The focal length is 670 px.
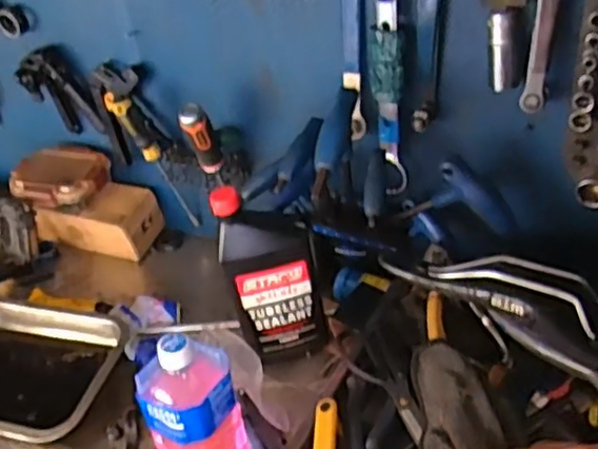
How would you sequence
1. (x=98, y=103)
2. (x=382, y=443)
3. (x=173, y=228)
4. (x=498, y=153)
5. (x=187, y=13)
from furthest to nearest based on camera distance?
(x=173, y=228)
(x=98, y=103)
(x=187, y=13)
(x=498, y=153)
(x=382, y=443)

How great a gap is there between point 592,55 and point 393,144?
0.248m

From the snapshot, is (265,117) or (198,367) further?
(265,117)

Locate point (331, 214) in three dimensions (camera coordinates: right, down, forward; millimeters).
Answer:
(42, -13, 883)

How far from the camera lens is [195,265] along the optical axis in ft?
3.566

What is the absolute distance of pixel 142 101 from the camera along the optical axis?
95.1 cm

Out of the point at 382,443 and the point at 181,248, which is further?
the point at 181,248

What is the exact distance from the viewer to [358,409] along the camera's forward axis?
0.698m

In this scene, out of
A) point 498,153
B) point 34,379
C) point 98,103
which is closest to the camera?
point 498,153

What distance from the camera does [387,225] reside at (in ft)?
2.827

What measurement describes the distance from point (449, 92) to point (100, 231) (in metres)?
0.582

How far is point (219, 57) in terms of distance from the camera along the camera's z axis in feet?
2.848

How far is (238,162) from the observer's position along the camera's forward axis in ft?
3.078

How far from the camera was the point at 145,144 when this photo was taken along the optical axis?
935mm

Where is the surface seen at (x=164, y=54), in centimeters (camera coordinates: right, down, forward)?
(-17.9, -22.7, 90.2)

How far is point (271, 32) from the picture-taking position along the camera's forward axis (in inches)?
31.79

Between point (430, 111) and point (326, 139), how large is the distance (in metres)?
0.163

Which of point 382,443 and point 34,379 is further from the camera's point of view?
point 34,379

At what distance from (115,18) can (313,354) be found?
0.511 m

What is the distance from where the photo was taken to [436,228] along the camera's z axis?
2.639 feet

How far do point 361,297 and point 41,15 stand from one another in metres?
0.594

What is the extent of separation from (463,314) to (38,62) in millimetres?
679

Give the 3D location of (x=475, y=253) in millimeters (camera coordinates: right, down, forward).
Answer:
(207, 34, 787)
